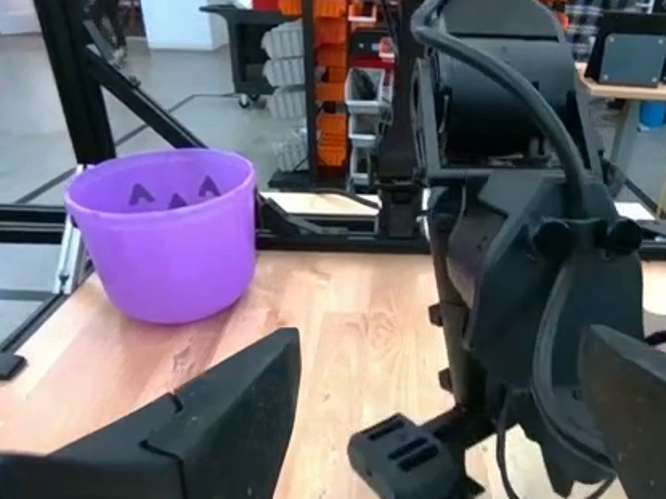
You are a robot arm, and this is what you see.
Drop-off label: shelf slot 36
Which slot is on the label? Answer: Shelf slot 36
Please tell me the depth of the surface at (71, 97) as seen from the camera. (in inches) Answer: ~23.3 inches.
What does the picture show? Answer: A black robot arm stands over a wooden tabletop with a purple container on it, seen from between dark gripper fingers.
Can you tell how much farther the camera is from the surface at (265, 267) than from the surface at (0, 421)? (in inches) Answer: ~7.8 inches.
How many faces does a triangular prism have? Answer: A triangular prism has five faces.
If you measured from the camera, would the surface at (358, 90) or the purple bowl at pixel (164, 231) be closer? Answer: The purple bowl at pixel (164, 231).
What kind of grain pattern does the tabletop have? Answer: Wood
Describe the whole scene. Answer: A light wooden work surface holds a purple container on the left, with a black robot arm and its cables on the right. Dark gripper fingers reach in from the lower edges. Behind the black frame are a grey floor and a rack of orange and grey bins.
